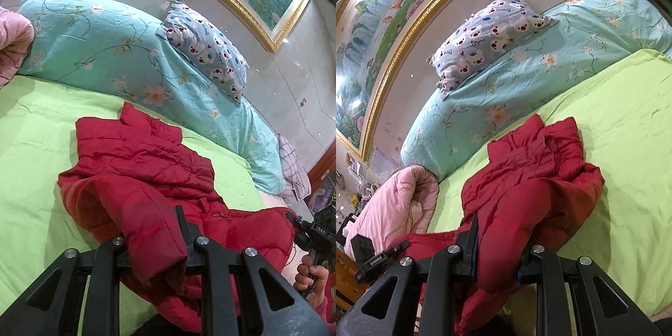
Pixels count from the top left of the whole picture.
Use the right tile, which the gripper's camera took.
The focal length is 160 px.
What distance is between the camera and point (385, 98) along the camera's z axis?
832mm

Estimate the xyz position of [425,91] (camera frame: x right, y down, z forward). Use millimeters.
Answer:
(-472, -478, 817)

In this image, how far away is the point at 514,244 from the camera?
0.244 ft

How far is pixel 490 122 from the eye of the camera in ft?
2.21

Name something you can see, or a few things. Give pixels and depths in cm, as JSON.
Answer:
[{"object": "jacket", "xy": [532, 165], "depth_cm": 39.1}]

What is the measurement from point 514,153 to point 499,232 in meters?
0.38

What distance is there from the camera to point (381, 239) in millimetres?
536

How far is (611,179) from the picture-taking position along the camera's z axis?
26.5cm

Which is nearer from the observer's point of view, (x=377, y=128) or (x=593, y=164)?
(x=593, y=164)

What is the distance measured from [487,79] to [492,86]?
1.43 inches

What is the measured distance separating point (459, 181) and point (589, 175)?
2.171 ft

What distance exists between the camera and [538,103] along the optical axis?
0.60 meters

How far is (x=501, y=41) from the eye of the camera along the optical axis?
0.47 meters

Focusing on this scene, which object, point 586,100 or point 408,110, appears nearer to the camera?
point 586,100

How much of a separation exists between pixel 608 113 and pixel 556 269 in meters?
0.45

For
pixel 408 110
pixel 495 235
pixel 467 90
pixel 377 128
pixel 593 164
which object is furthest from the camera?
pixel 377 128

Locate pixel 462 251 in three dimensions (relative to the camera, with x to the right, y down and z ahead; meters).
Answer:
(-0.021, 0.044, 0.073)

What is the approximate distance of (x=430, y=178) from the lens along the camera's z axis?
0.91 m
